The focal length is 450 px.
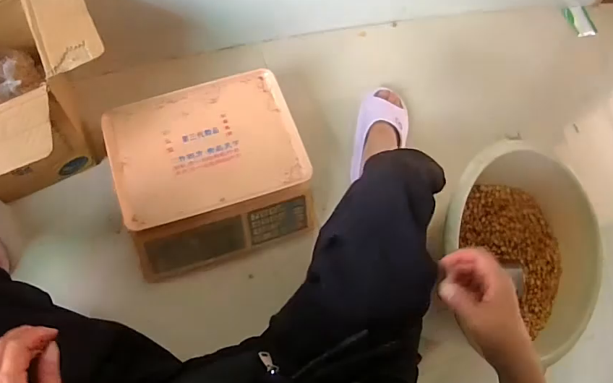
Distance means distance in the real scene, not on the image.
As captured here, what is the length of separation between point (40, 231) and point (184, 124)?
0.364 meters

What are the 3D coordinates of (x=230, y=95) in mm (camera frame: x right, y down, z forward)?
(-134, -172, 783)

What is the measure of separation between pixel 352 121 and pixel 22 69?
2.310 feet

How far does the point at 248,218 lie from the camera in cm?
78.5

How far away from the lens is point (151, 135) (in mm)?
740

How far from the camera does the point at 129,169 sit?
2.335ft

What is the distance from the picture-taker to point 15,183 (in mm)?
699

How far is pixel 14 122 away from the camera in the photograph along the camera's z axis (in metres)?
0.501

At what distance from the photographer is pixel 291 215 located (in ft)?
2.673

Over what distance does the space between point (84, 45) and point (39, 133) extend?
0.141 metres

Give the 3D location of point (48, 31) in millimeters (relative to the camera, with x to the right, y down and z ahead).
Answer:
(-362, -231, 535)

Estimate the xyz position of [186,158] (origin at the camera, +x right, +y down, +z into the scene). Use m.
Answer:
(-0.207, -0.057, 0.752)

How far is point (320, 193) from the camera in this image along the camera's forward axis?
95.8 cm

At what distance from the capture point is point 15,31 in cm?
64.5

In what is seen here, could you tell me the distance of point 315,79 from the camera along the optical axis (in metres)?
1.010
